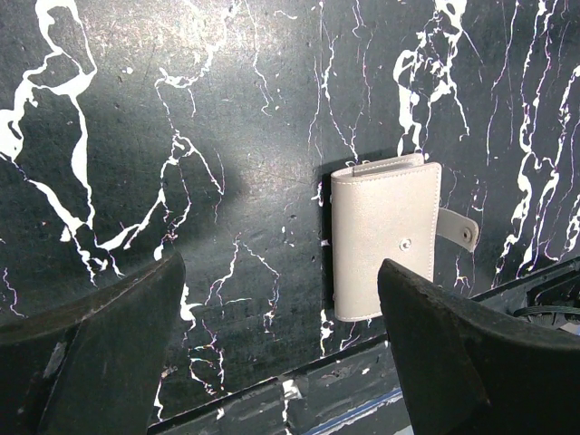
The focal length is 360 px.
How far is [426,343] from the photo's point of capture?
0.10 meters

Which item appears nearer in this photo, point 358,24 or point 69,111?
point 69,111

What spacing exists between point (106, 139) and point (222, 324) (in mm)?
127

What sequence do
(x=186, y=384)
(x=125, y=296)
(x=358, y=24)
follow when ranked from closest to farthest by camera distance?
(x=125, y=296), (x=358, y=24), (x=186, y=384)

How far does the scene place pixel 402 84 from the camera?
0.745 feet

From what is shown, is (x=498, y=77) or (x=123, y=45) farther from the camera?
(x=498, y=77)

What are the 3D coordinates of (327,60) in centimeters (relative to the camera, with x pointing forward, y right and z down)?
(20.0, 2.5, -9.0)

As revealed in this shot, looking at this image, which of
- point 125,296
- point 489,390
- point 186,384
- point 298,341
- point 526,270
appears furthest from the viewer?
point 526,270

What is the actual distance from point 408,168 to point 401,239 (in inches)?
1.85

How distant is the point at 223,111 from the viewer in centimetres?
18.3

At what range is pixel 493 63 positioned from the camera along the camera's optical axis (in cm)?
25.7

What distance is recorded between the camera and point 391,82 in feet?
0.73

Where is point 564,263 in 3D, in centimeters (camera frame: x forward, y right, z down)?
(39.9, 31.9, 4.9)

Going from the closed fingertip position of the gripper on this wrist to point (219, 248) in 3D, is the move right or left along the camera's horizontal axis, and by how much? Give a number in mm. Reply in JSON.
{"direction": "left", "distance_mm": 35}

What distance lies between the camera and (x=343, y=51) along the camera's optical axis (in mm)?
202

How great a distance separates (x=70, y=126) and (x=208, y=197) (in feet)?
0.24

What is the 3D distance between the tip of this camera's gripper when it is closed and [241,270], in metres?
0.07

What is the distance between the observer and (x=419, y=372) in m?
0.10

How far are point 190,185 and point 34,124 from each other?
7.2 cm

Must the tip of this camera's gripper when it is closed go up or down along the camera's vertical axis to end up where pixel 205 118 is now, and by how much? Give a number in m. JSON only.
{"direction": "up", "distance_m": 0.071}

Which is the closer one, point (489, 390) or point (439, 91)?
point (489, 390)

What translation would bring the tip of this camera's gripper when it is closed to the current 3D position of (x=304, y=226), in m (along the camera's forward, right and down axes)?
(0.078, 0.015, -0.015)

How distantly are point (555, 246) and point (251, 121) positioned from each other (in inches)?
14.53

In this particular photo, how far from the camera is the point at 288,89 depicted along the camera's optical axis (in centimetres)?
19.5

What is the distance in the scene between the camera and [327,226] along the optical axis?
235 millimetres

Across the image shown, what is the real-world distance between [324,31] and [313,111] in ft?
0.14

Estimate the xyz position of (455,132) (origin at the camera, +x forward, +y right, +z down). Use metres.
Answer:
(0.261, 0.127, -0.064)
